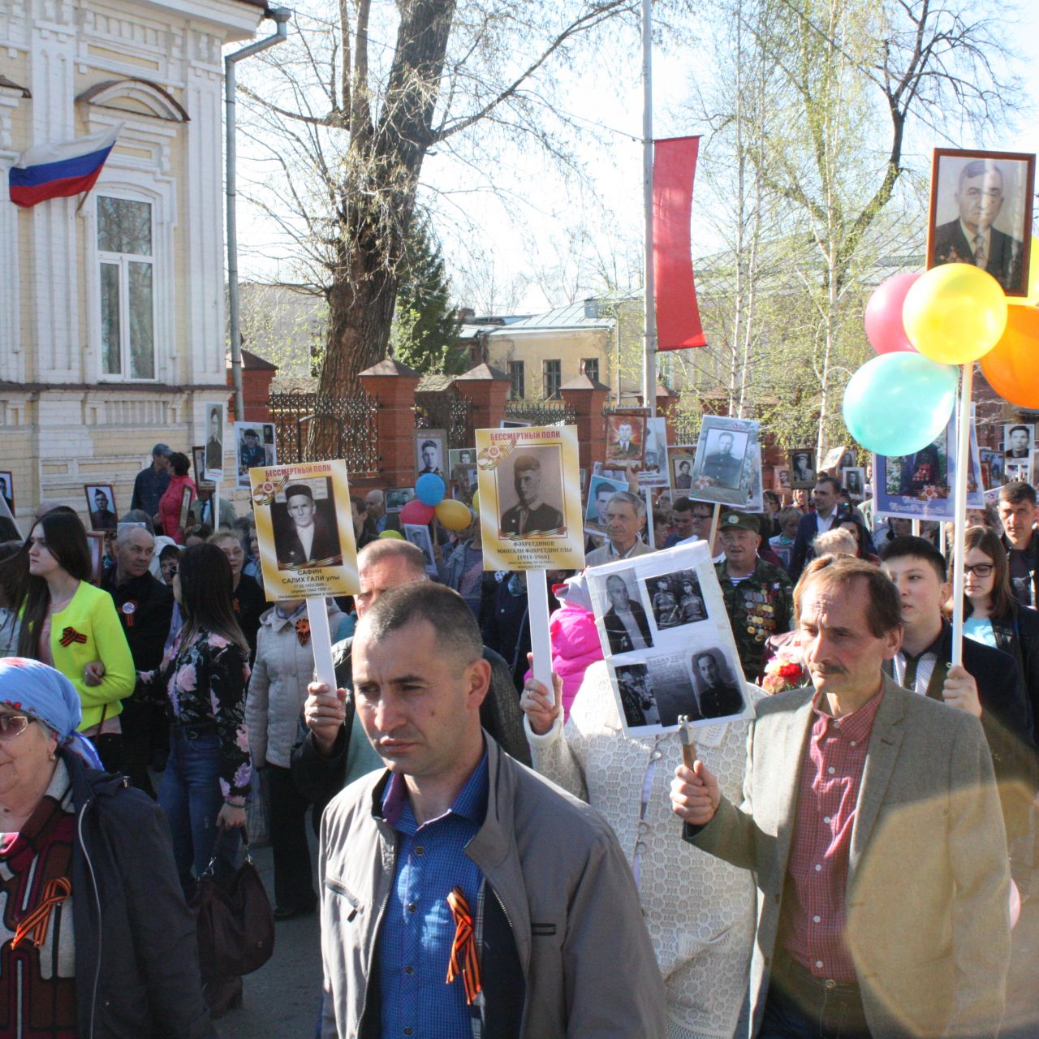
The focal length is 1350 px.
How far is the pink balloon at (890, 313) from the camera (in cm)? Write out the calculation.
Endpoints: (893, 275), (888, 353)
True span ≈ 35.6 cm
Span in pixels = √((893 - 888)² + (353 - 275)²) = 78 px
Distance = focal length · true span / span in pixels = 1350 · 35.6 / 78 = 616.2 cm
